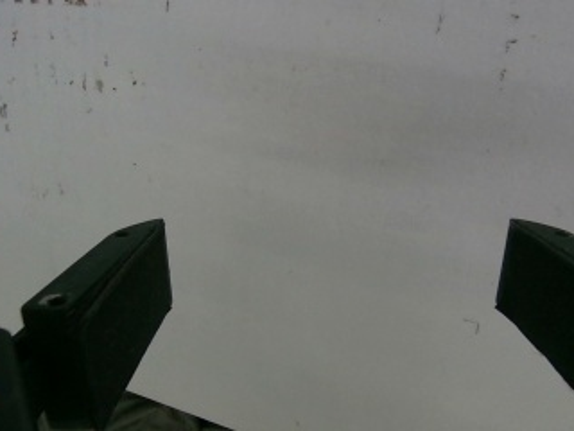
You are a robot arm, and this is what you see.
(1) depth of pixel (x=2, y=227)
Solution: ~259 millimeters
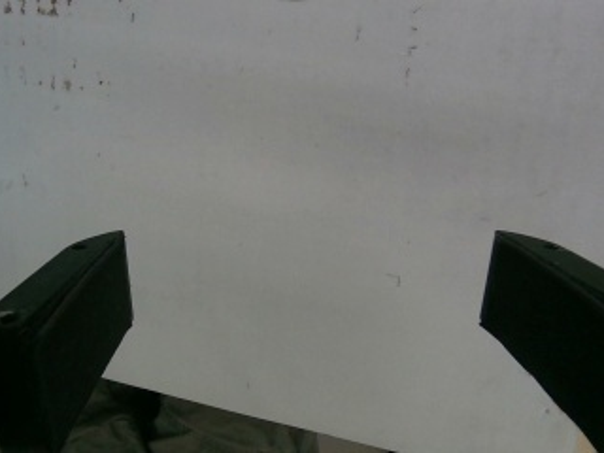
(2) depth of pixel (x=276, y=53)
Solution: ~217 millimeters
